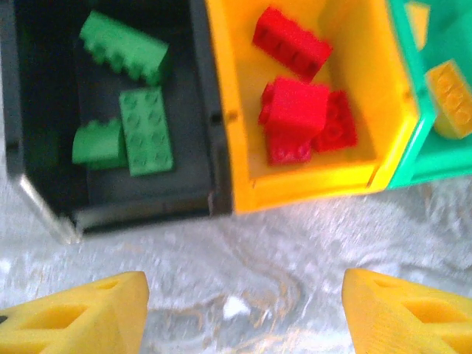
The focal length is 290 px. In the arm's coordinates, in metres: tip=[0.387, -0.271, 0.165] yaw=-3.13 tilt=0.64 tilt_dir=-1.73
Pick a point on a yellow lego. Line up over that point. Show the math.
Yellow lego: pixel (451, 91)
Where the gripper would land: (221, 252)
Gap right in the picture ≈ 0.199 m
Gap up in the picture ≈ 0.138 m
Picture right, in the arm's axes = (cos(yaw), sin(yaw)) = (cos(-3.13), sin(-3.13)) = (-1.000, -0.012)
Picture up, in the arm's axes = (-sin(yaw), cos(yaw)) = (0.012, -1.000)
Move = gap right · picture right + gap up · picture up = 0.199 · (-1.000, -0.012) + 0.138 · (0.012, -1.000) = (-0.197, -0.140) m
Target = tip + move = (0.387, -0.271) + (-0.197, -0.140) = (0.190, -0.411) m
Distance to move = √((-0.197)² + (-0.140)²) = 0.242 m
Already lined up (within 0.02 m)? 0.242 ≥ 0.02, so no
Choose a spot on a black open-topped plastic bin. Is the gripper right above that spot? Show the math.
Black open-topped plastic bin: pixel (56, 91)
Where the gripper would land: (221, 252)
Gap right in the picture ≈ -0.120 m
Gap up in the picture ≈ 0.112 m
Picture right, in the arm's axes = (cos(yaw), sin(yaw)) = (cos(-3.13), sin(-3.13)) = (-1.000, -0.012)
Picture up, in the arm's axes = (-sin(yaw), cos(yaw)) = (0.012, -1.000)
Move = gap right · picture right + gap up · picture up = -0.120 · (-1.000, -0.012) + 0.112 · (0.012, -1.000) = (0.121, -0.111) m
Target = tip + move = (0.387, -0.271) + (0.121, -0.111) = (0.508, -0.382) m
Distance to move = √(0.121² + (-0.111)²) = 0.164 m
Lined up (within 0.02 m)? 0.164 ≥ 0.02, so no
